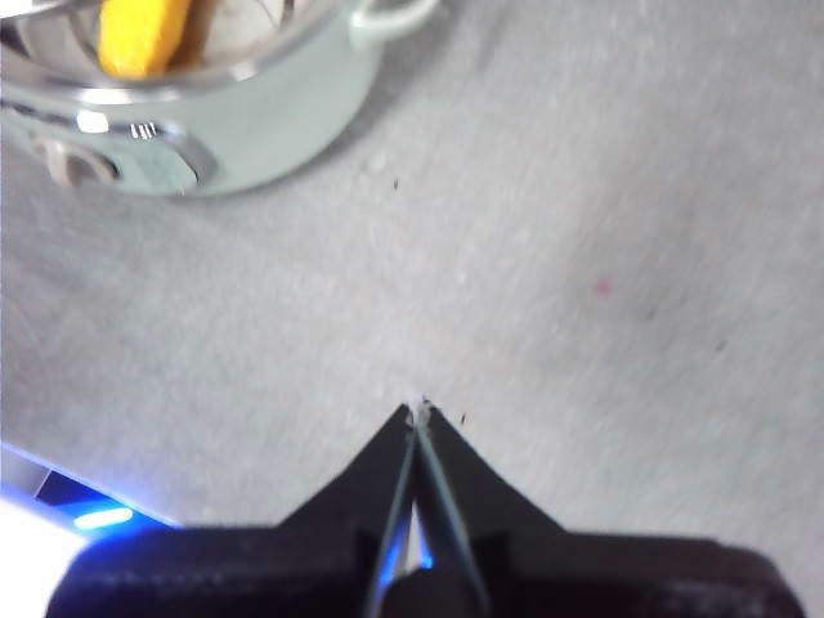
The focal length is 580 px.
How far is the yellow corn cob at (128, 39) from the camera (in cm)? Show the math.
Actual size ≈ 4.1 cm
Opposite edges: (98, 39), (180, 39)
Size in pixels = 180 - 98 = 82 px
Distance = focal length · actual size / size in pixels = 580 · 4.1 / 82 = 29.0 cm
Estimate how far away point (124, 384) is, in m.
0.360
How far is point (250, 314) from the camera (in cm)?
37.5
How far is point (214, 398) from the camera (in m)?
0.364
